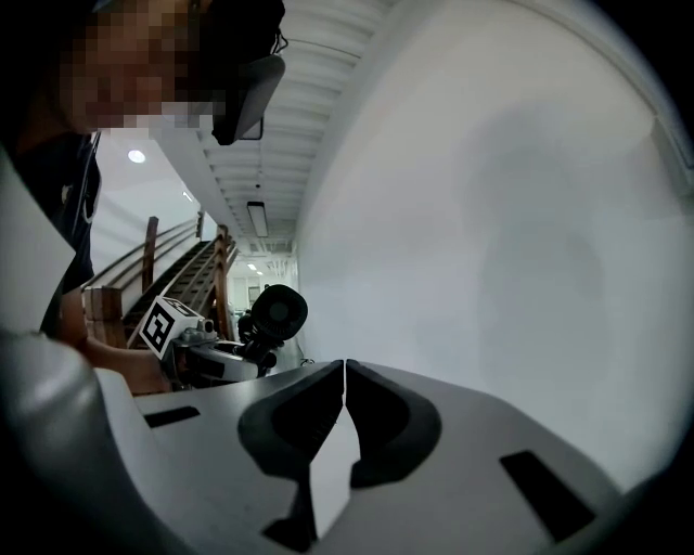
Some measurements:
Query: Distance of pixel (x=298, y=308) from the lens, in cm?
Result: 19.7 cm
